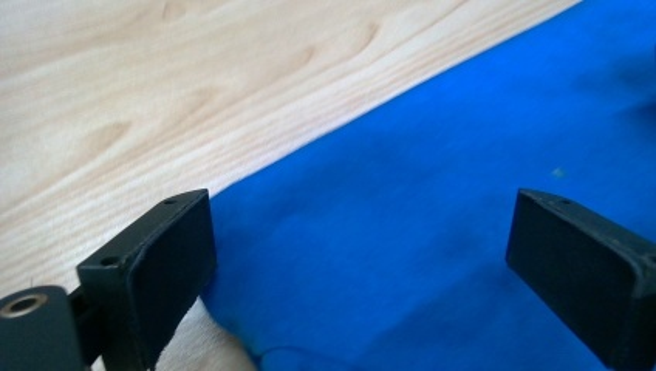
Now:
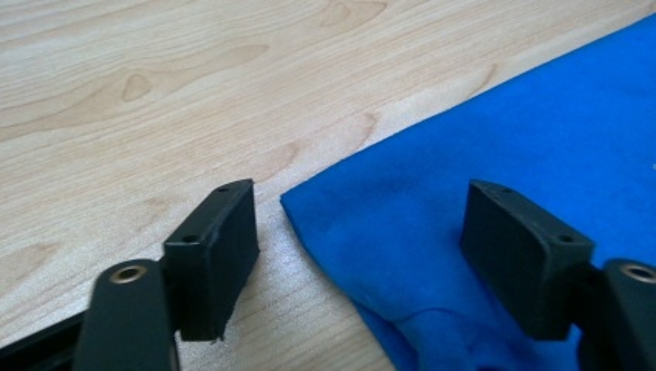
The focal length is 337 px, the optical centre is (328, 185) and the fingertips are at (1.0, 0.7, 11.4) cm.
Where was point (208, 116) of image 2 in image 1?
[236, 31]
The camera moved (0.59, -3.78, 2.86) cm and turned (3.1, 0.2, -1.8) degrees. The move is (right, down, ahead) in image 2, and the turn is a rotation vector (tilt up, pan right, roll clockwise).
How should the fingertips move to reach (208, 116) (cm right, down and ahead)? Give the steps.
Match in image 1: (236, 31)
Lens distortion: small
Without the rotation = (236, 31) rotated by (-3.1, -0.2, 1.8) degrees = (241, 50)
Disparity in y = 50 - 116 = -66 px
Pixels from centre = 50 - 185 = -135 px
Depth = (focal length * move down - pixels from centre * move ahead) / disparity = (337 * (-3.78) - (-135) * 2.86) / (-66) = (-1273.86 - (-386.1)) / (-66) = -887.76 / (-66) = 13.5 cm
Right of the camera = (x - centre x) * depth / focal length = (208 - 328) * 13.5 / 337 = -4.8 cm
Down from the camera = (y - centre y) * depth / focal length = (116 - 185) * 13.5 / 337 = -2.8 cm
From the fingertips = (right, down, depth) - fingertips = (-4.8, -2.8, 13.5) - (1.0, 0.7, 11.4) = (-5.8, -3.5, 2.1) cm
Would the fingertips close on that exact spot? no
